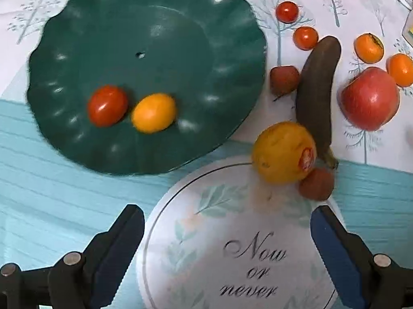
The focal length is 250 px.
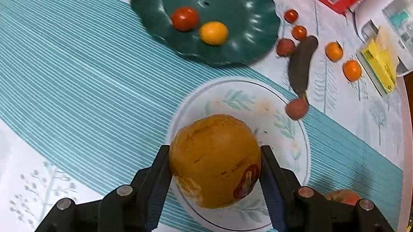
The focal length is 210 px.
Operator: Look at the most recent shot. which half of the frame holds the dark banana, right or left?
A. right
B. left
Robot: A
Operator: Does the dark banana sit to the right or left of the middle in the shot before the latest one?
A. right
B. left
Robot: A
